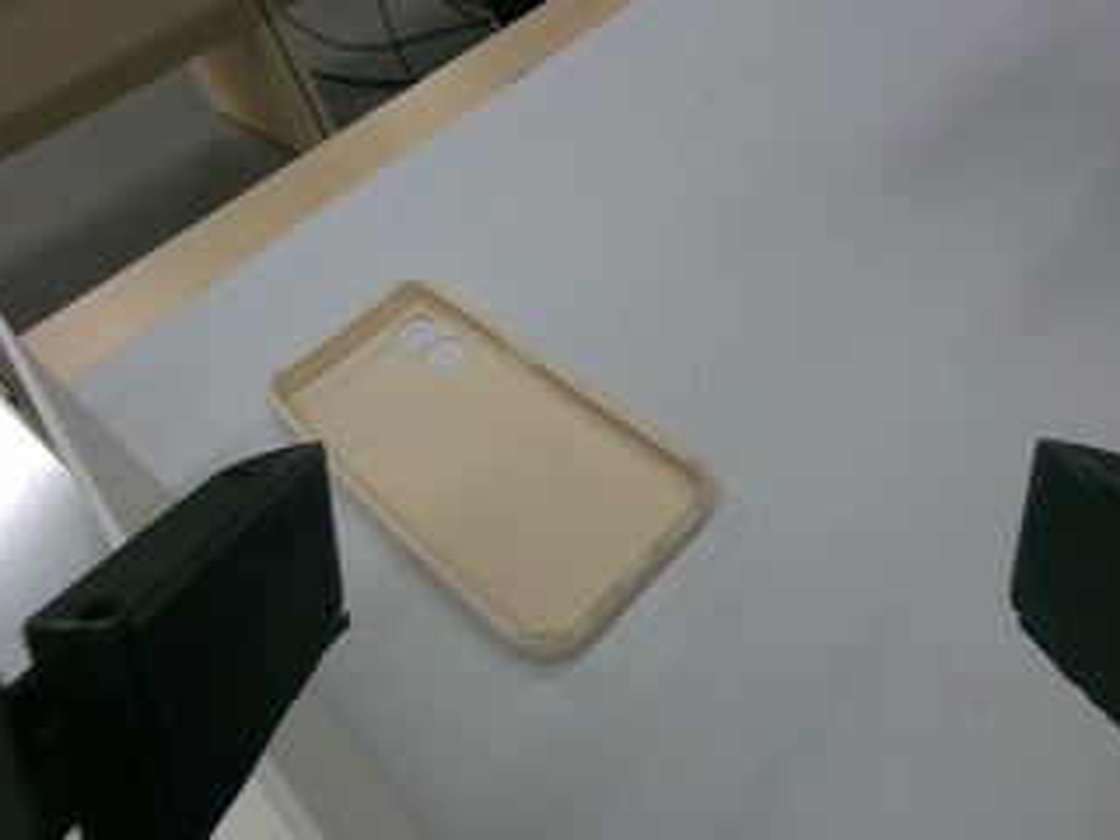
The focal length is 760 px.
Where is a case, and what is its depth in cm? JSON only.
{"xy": [488, 463], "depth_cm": 26.5}
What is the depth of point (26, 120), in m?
1.316
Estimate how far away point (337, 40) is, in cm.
209.5
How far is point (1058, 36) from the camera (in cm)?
37.7
